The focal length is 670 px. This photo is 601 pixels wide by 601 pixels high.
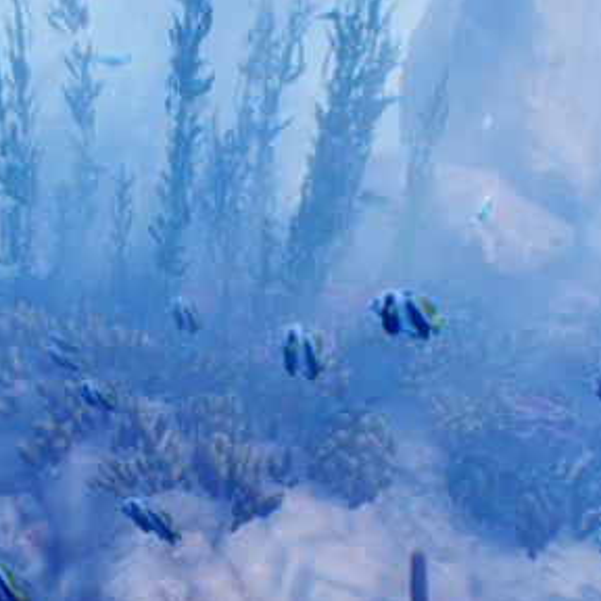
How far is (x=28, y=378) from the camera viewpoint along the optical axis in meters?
10.9

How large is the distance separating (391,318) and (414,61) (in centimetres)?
1826

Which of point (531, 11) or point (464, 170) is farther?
point (464, 170)

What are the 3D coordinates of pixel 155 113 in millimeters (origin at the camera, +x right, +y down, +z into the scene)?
(-7202, -8762, 33015)

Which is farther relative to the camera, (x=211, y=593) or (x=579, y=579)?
(x=579, y=579)

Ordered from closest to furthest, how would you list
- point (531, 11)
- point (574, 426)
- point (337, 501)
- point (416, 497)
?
point (337, 501) → point (416, 497) → point (574, 426) → point (531, 11)

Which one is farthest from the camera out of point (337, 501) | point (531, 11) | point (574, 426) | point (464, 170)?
point (464, 170)

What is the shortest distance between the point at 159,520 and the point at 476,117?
48.3ft

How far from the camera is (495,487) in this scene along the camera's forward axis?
1104 cm

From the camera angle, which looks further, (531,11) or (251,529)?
(531,11)

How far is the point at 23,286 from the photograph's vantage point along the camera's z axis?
14.0m

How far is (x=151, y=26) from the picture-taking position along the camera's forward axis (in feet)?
120

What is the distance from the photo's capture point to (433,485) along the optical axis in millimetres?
11119

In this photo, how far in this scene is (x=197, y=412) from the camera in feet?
34.6

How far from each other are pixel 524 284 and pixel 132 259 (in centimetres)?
977

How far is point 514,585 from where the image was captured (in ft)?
30.6

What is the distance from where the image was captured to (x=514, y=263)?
1769cm

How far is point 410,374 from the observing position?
41.8 feet

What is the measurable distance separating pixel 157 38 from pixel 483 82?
77.3 feet

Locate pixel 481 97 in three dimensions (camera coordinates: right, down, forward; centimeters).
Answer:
(412, -471, 1810)

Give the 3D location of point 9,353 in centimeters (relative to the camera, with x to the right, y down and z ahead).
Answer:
(-551, 101, 1186)

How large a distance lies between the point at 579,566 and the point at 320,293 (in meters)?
6.40

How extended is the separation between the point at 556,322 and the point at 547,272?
3.17m
